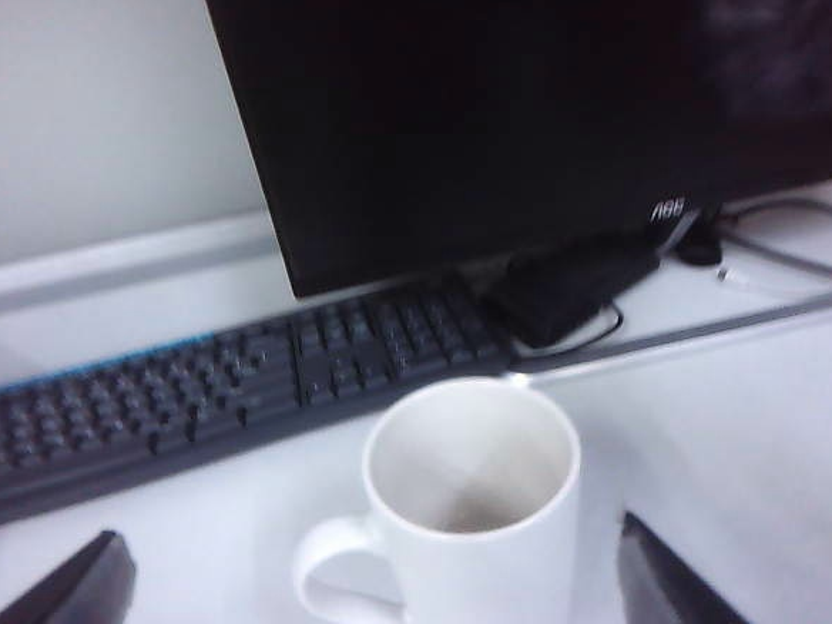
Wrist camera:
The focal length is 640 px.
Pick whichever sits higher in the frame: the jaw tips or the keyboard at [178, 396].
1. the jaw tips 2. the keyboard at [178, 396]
2.
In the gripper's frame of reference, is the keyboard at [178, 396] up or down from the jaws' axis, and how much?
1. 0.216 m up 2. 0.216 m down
2.
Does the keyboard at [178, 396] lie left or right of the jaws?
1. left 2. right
1.
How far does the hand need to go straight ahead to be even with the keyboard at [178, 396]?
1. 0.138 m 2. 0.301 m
2.
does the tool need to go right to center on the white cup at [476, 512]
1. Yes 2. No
1.
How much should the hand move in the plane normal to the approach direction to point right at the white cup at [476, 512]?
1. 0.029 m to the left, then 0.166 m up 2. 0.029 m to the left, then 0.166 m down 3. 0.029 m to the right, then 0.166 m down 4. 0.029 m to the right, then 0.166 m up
3.
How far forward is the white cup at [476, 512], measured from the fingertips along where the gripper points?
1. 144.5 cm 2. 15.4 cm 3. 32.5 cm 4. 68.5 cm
2.
